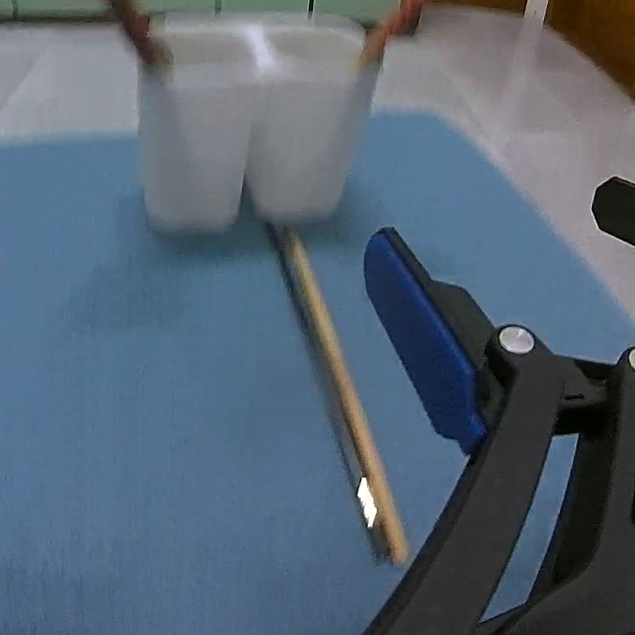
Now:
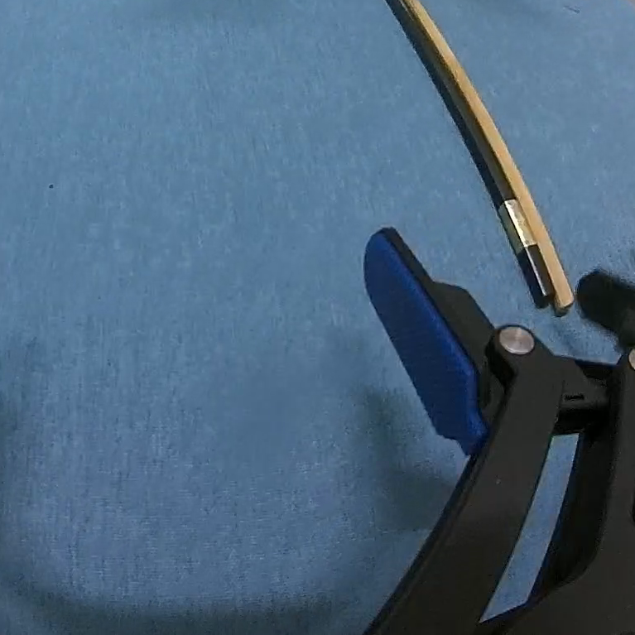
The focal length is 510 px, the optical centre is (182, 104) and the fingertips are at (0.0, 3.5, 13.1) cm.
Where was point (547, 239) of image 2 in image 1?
[391, 504]
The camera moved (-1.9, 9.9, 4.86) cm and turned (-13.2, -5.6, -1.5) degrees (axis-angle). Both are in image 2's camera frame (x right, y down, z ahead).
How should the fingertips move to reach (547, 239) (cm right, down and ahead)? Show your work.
Same point in image 1: (391, 504)
Lens distortion: too large to triangulate
Depth ≈ 13.8 cm
Right of the camera ≈ 12.6 cm
Down from the camera ≈ 4.6 cm
Offset = (right, down, depth) - fingertips = (12.6, 4.6, 13.8) - (0.0, 3.5, 13.1) = (12.6, 1.1, 0.7) cm
Is that point where the fingertips would close? no
